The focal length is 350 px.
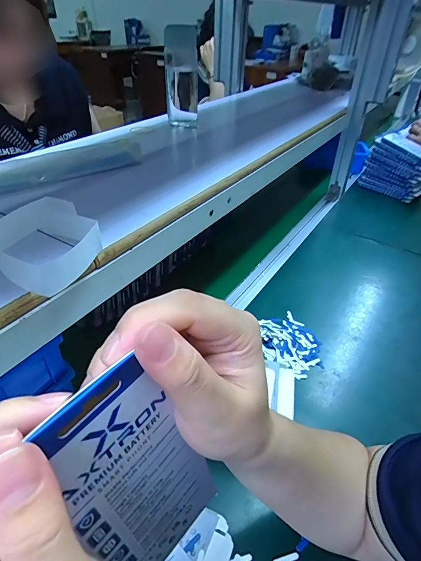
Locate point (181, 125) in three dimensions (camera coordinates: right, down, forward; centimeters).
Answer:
(-5.6, -30.3, 68.1)

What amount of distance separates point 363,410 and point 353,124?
719 mm

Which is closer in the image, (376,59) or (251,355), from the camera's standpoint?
(251,355)

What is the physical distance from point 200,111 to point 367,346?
2.719 feet

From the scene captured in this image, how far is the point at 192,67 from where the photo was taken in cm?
63.9

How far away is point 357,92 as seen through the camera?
85.3 cm

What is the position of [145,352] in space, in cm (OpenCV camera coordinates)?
(-2.4, 2.7, 12.9)

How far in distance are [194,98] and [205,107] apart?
1.317 ft

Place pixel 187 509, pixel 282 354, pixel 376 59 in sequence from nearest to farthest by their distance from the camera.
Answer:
1. pixel 187 509
2. pixel 282 354
3. pixel 376 59

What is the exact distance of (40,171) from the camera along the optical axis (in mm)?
451

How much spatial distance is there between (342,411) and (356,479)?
0.676 ft

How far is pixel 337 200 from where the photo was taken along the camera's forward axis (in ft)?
3.154

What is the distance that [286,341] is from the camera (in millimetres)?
537

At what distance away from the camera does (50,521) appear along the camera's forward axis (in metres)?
0.103

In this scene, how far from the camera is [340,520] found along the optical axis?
284mm

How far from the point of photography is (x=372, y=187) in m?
1.013

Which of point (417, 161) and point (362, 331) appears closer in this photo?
point (362, 331)

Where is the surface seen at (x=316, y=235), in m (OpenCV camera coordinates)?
(0.268, -0.115, 0.883)

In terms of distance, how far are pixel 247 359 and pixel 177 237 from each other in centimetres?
27.9

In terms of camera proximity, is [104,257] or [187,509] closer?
[187,509]

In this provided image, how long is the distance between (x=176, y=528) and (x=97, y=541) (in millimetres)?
65

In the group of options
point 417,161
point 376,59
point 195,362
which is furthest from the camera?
point 417,161

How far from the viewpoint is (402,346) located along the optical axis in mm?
553
